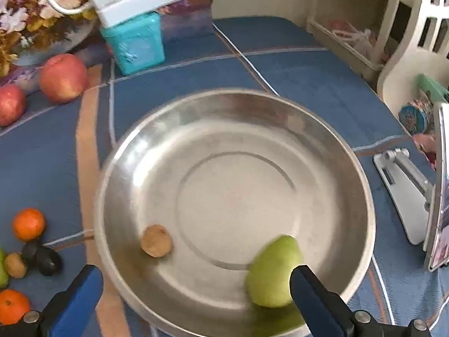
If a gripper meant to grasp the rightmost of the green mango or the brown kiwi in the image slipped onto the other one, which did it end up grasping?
the brown kiwi

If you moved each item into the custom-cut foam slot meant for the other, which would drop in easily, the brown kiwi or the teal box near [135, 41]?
the brown kiwi

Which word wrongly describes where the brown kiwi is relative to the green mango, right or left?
right

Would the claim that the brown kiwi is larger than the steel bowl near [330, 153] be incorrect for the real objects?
yes

